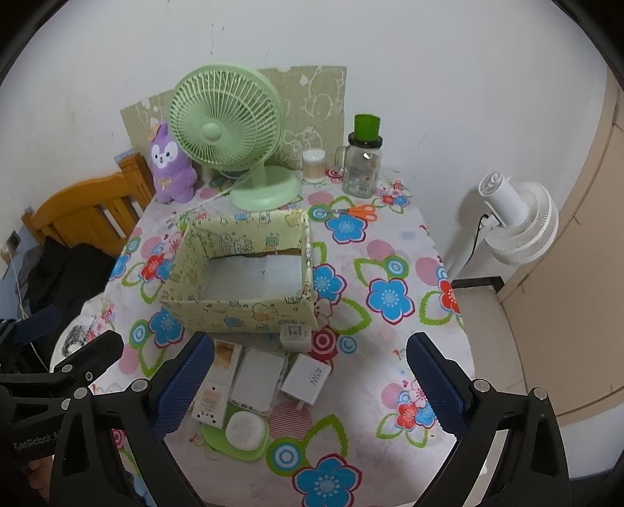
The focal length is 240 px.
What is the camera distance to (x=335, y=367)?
0.315 meters

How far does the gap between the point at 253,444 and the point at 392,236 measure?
0.433 metres

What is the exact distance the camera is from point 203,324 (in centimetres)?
31.5

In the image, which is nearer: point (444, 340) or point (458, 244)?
point (444, 340)

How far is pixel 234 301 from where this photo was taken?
0.880 feet

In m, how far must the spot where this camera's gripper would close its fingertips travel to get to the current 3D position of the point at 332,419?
0.218

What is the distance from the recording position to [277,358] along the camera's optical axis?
298mm

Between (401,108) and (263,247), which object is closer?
(263,247)

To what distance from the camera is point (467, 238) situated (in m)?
0.863

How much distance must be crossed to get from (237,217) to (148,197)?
0.475 metres

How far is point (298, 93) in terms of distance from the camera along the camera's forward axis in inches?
18.04

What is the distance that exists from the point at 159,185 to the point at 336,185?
1.527 ft

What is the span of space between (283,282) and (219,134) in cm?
27.1

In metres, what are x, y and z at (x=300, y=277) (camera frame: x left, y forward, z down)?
(0.017, 0.400, 0.018)

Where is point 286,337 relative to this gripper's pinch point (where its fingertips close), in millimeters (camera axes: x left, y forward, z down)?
(32, 171, 55)

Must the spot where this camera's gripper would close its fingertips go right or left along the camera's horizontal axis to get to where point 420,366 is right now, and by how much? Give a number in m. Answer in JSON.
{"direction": "right", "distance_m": 0.049}

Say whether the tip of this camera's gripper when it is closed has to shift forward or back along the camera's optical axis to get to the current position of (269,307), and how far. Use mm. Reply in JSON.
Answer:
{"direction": "forward", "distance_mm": 144}

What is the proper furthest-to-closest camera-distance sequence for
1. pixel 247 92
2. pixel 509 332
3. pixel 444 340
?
pixel 509 332, pixel 444 340, pixel 247 92

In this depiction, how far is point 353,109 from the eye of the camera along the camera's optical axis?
49.3cm

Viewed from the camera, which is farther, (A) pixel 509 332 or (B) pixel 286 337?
(A) pixel 509 332

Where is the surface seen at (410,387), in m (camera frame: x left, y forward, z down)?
(-0.141, 0.289, 0.171)

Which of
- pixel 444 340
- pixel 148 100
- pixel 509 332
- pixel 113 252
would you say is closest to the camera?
pixel 444 340

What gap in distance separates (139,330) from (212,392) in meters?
0.205

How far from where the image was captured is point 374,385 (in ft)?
0.969

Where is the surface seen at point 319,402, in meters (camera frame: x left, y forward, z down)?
(-0.013, 0.286, 0.181)

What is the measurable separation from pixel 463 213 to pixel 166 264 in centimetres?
95.5

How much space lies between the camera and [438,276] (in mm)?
401
